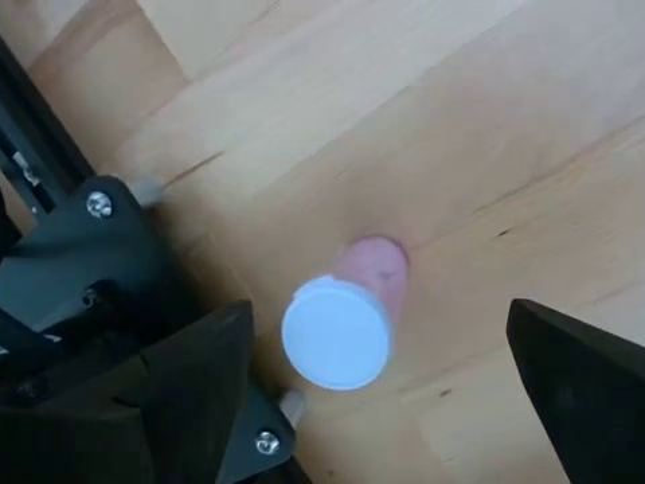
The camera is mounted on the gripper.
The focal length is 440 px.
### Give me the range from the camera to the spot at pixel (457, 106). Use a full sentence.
In this image, the depth of the spot at pixel (457, 106) is roughly 13.8 centimeters.

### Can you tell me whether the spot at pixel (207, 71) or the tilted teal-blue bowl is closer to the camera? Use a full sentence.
I can't see the tilted teal-blue bowl here.

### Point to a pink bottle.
(348, 320)

